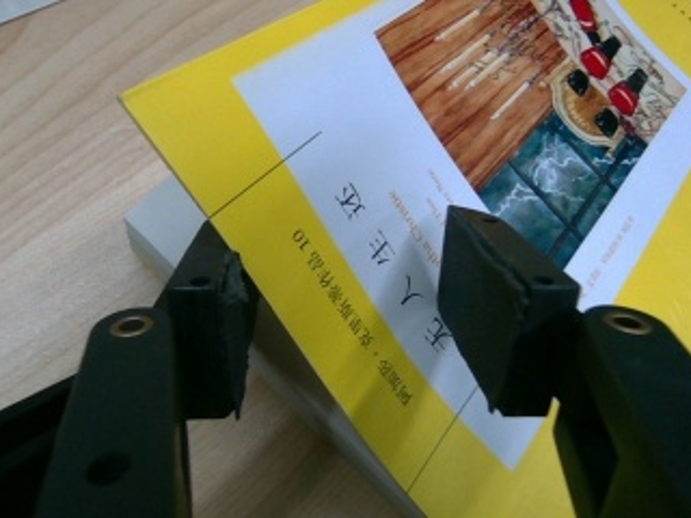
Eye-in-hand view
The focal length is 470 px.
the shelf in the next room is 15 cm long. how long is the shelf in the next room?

it's 15 cm long.

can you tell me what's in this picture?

a close-up from a gripper camera, with two black jaws in front of a printed book that lies at an angle above a light wood-grain surface.

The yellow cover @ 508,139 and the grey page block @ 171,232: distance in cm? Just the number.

10

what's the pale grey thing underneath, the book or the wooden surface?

the pale grey thing is under the book's cover.

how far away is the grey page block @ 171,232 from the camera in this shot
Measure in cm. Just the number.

12

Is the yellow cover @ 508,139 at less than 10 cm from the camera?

no

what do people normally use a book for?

it's normally used for reading.

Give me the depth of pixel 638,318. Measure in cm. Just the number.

7

